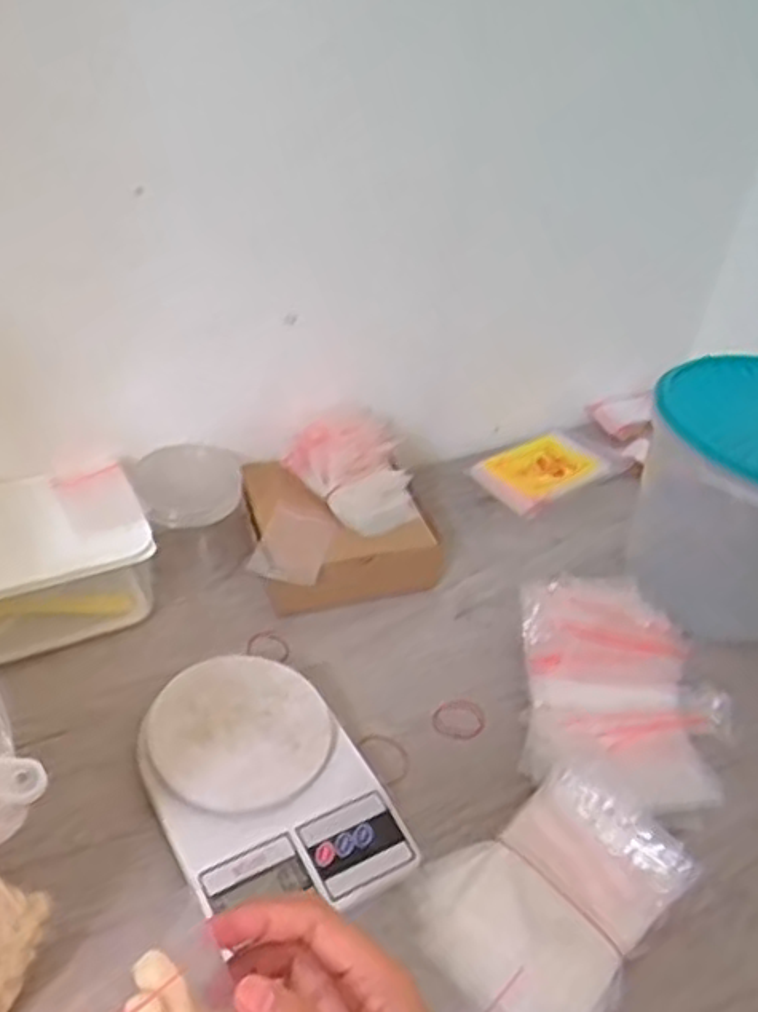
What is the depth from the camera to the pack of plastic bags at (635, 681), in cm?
72.3
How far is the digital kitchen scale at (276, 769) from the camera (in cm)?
64.4
